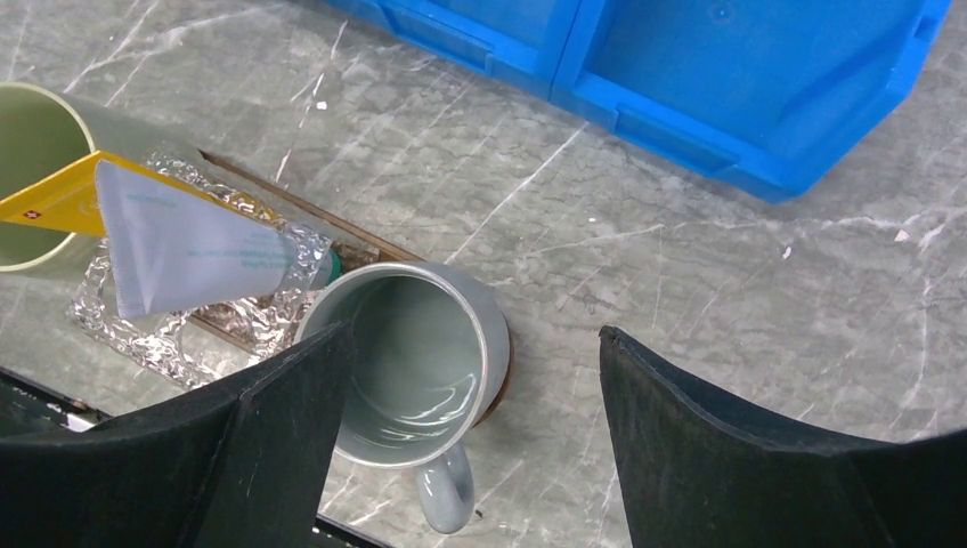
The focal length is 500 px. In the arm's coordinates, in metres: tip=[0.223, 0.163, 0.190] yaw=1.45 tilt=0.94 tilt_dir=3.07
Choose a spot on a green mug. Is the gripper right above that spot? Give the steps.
Green mug: at (55, 126)
Spot straight below the gripper: (495, 323)
Offset right in the image ≈ -0.239 m
Offset up in the image ≈ 0.106 m
Image right, in the arm's axes = (cos(yaw), sin(yaw)) = (cos(1.45), sin(1.45)) = (0.121, 0.993)
Image up, in the arm's axes = (-sin(yaw), cos(yaw)) = (-0.993, 0.121)
Move = offset right × image right + offset up × image up = -0.239 × (0.121, 0.993) + 0.106 × (-0.993, 0.121) = (-0.134, -0.225) m
Goal = tip + move = (0.223, 0.163) + (-0.134, -0.225) = (0.089, -0.062) m
Distance to move = √((-0.134)² + (-0.225)²) = 0.262 m
Lined up (within 0.02 m)? 0.262 ≥ 0.02, so no
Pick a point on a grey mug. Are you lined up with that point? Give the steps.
Grey mug: at (421, 313)
Spot straight below the gripper: (495, 323)
Offset right in the image ≈ -0.049 m
Offset up in the image ≈ 0.004 m
Image right, in the arm's axes = (cos(yaw), sin(yaw)) = (cos(1.45), sin(1.45)) = (0.121, 0.993)
Image up, in the arm's axes = (-sin(yaw), cos(yaw)) = (-0.993, 0.121)
Move = offset right × image right + offset up × image up = -0.049 × (0.121, 0.993) + 0.004 × (-0.993, 0.121) = (-0.010, -0.048) m
Goal = tip + move = (0.223, 0.163) + (-0.010, -0.048) = (0.213, 0.115) m
Distance to move = √((-0.010)² + (-0.048)²) = 0.049 m
Lined up (within 0.02 m)? 0.049 ≥ 0.02, so no
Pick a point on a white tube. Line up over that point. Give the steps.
White tube: at (196, 257)
Spot straight below the gripper: (495, 323)
Offset right in the image ≈ -0.103 m
Offset up in the image ≈ 0.026 m
Image right, in the arm's axes = (cos(yaw), sin(yaw)) = (cos(1.45), sin(1.45)) = (0.121, 0.993)
Image up, in the arm's axes = (-sin(yaw), cos(yaw)) = (-0.993, 0.121)
Move = offset right × image right + offset up × image up = -0.103 × (0.121, 0.993) + 0.026 × (-0.993, 0.121) = (-0.038, -0.099) m
Goal = tip + move = (0.223, 0.163) + (-0.038, -0.099) = (0.185, 0.064) m
Distance to move = √((-0.038)² + (-0.099)²) = 0.106 m
Lined up already (within 0.02 m)? 0.106 ≥ 0.02, so no
